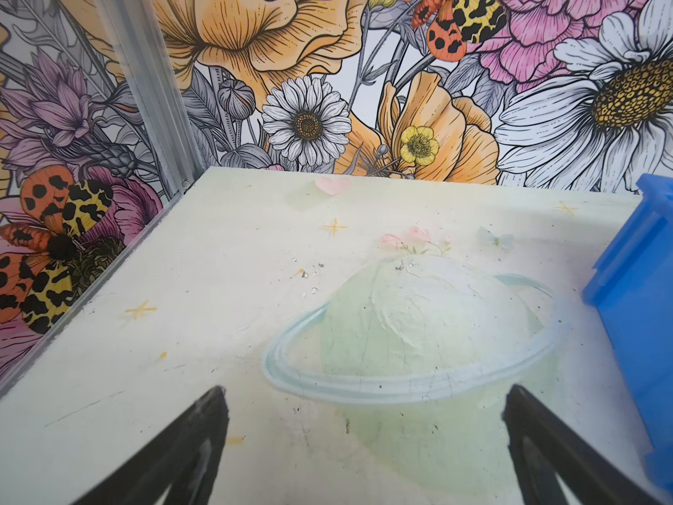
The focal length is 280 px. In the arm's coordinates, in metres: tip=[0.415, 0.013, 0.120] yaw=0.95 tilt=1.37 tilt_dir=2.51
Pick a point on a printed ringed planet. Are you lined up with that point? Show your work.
Printed ringed planet: at (410, 333)
Where the gripper would land if it went straight down: (355, 499)
Error right in the image ≈ 0.044 m
Error up in the image ≈ 0.104 m
Image right, in the arm's axes = (cos(yaw), sin(yaw)) = (cos(0.95), sin(0.95)) = (0.582, 0.813)
Image up, in the arm's axes = (-sin(yaw), cos(yaw)) = (-0.813, 0.582)
Move = error right * image right + error up * image up = 0.044 * (0.582, 0.813) + 0.104 * (-0.813, 0.582) = (-0.059, 0.096) m
New position = tip + move = (0.415, 0.013) + (-0.059, 0.096) = (0.356, 0.109) m
Distance to move = sqrt((-0.059)^2 + 0.096^2) = 0.113 m
Lined up (within 0.02 m)? 0.113 >= 0.02, so no
